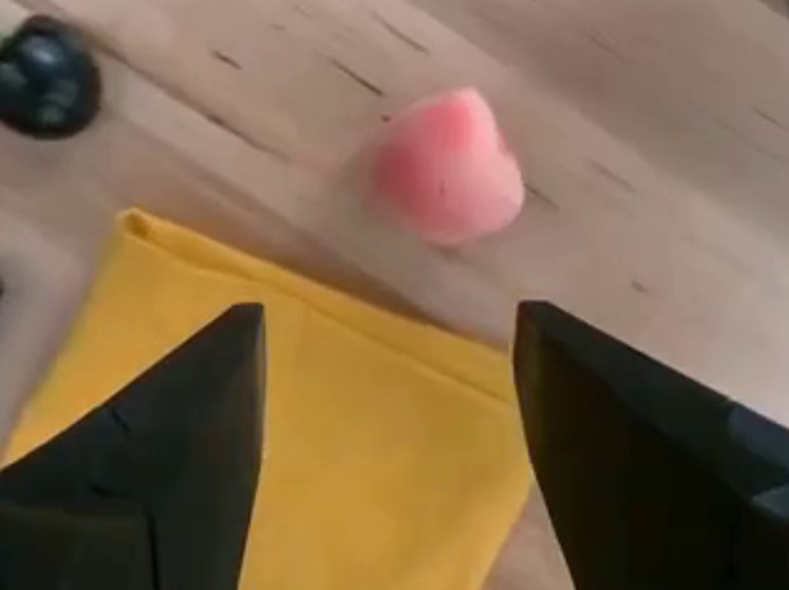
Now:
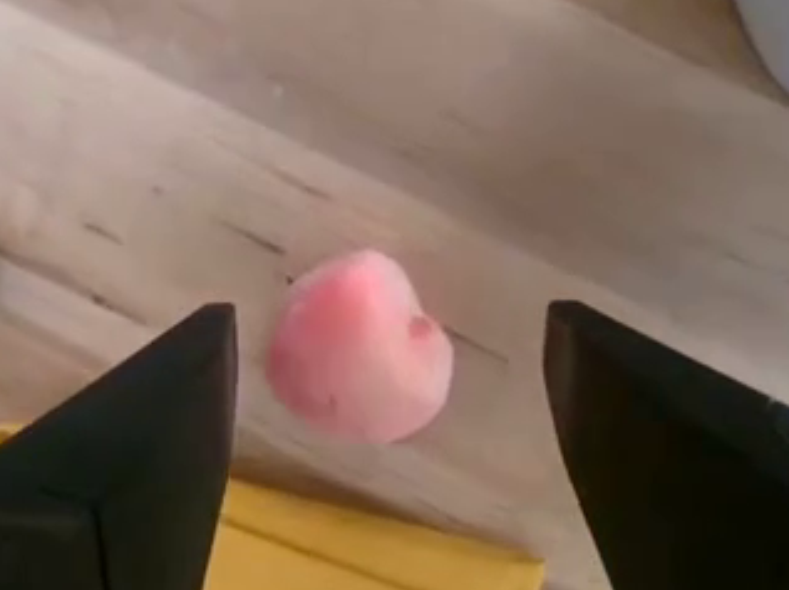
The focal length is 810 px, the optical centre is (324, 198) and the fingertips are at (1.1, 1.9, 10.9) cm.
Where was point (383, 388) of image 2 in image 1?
[482, 186]
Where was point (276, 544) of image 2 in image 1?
[352, 332]
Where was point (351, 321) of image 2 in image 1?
[457, 132]
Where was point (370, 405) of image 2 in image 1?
[472, 198]
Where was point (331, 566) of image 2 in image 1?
[391, 351]
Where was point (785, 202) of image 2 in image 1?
[779, 94]
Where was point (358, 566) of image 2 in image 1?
[414, 353]
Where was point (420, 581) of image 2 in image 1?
[466, 370]
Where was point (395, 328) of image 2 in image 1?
[489, 146]
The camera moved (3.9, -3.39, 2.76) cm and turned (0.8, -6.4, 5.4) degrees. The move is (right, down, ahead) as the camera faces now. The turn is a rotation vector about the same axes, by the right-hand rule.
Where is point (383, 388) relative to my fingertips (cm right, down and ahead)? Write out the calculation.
Match in image 1: (482, 186)
Lens distortion: small
Corrected for the turn = (482, 186) rotated by (-0.8, 6.4, -5.4) degrees = (577, 178)
Parallax in y = 178 - 388 = -210 px
Pixels from centre = 178 - 198 = -20 px
Depth = (focal length * move down - pixels from centre * move ahead) / parallax = (810 * (-3.39) - (-20) * 2.76) / (-210) = (-2745.9 - (-55.2)) / (-210) = -2690.7 / (-210) = 12.8 cm
Right of the camera = (x - centre x) * depth / focal length = (383 - 324) * 12.8 / 810 = 0.9 cm
Down from the camera = (y - centre y) * depth / focal length = (388 - 198) * 12.8 / 810 = 3.0 cm
From the fingertips = (right, down, depth) - fingertips = (0.9, 3.0, 12.8) - (1.1, 1.9, 10.9) = (-0.2, 1.1, 1.9) cm
Would closing now pinch that exact spot? maybe
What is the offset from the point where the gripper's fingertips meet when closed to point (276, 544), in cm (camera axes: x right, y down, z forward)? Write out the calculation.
Match in image 1: (352, 332)
Lens distortion: small
Corrected for the turn = (352, 332) rotated by (-0.8, 6.4, -5.4) degrees = (457, 338)
Parallax in y = 338 - 544 = -206 px
Pixels from centre = 338 - 198 = 140 px
Depth = (focal length * move down - pixels from centre * move ahead) / parallax = (810 * (-3.39) - 140 * 2.76) / (-206) = (-2745.9 - 386.4) / (-206) = -3132.3 / (-206) = 15.2 cm
Right of the camera = (x - centre x) * depth / focal length = (276 - 324) * 15.2 / 810 = -0.9 cm
Down from the camera = (y - centre y) * depth / focal length = (544 - 198) * 15.2 / 810 = 6.5 cm
From the fingertips = (right, down, depth) - fingertips = (-0.9, 6.5, 15.2) - (1.1, 1.9, 10.9) = (-2.0, 4.6, 4.3) cm
Would closing now pinch that exact spot? no
